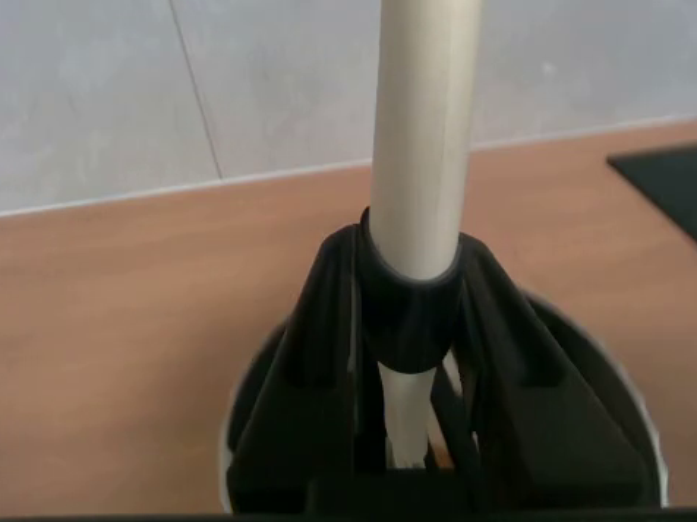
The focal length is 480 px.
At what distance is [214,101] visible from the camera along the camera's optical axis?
60.0 centimetres

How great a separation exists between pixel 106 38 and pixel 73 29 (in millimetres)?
31

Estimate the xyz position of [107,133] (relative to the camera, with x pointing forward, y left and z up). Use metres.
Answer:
(0.603, 0.298, 0.158)

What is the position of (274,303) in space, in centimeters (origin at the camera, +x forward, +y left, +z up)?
(48.0, 7.3, -4.2)

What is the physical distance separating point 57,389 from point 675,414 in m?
0.52

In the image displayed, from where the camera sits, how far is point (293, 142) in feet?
2.15

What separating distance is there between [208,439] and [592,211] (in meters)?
0.52

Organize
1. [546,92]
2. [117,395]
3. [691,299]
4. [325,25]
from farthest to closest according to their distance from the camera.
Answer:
[546,92]
[325,25]
[691,299]
[117,395]

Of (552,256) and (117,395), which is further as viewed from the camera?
(552,256)

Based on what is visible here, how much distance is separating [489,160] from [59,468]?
2.054 ft

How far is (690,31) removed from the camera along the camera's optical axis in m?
0.66

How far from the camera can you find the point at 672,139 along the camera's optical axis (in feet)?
2.41

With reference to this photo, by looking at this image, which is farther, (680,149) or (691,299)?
(680,149)

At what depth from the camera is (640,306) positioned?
0.47 m

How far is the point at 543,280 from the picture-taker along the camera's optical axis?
1.658ft

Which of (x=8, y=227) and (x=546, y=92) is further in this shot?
(x=546, y=92)

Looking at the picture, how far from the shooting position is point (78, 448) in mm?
368

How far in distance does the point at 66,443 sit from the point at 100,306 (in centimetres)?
14.9

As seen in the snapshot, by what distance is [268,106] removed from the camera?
24.21 inches

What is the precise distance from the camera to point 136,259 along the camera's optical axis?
53.4 cm

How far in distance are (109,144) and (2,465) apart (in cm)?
39.5

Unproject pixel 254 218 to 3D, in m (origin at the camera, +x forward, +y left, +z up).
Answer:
(0.591, 0.115, 0.052)

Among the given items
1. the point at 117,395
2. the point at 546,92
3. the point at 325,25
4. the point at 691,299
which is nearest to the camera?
the point at 117,395
